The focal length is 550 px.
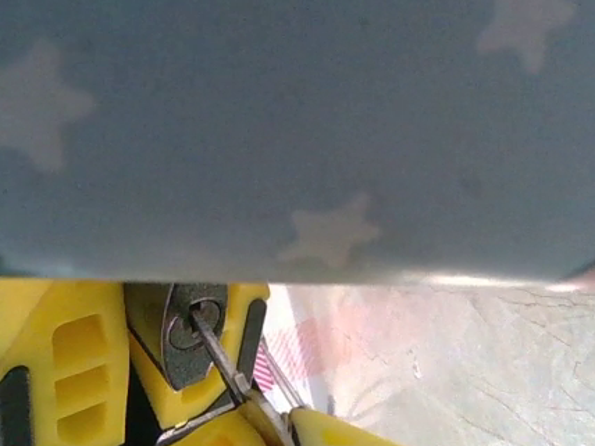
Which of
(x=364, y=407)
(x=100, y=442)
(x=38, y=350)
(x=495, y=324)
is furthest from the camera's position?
(x=364, y=407)

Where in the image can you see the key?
(241, 386)

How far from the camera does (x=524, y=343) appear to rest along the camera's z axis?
0.475 ft

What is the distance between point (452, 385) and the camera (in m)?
0.196

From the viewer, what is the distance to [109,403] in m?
0.125

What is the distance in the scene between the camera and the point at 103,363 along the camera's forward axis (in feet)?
0.387

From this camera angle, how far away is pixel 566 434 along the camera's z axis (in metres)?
0.139

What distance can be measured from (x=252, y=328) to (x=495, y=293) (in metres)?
0.067

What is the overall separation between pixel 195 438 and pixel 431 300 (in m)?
0.130

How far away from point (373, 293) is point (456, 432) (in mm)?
69

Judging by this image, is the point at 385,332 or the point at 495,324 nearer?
the point at 495,324

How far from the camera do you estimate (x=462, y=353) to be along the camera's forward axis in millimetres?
182

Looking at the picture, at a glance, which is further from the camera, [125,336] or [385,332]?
[385,332]

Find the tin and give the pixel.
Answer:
[275, 82]

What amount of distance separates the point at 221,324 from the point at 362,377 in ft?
0.657

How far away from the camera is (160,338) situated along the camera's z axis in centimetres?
12.2

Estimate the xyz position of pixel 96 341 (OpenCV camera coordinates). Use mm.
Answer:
(-43, 25, 114)

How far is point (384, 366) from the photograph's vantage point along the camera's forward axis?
266mm

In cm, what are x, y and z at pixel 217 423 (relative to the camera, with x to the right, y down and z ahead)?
(-1.2, 3.1, 8.3)
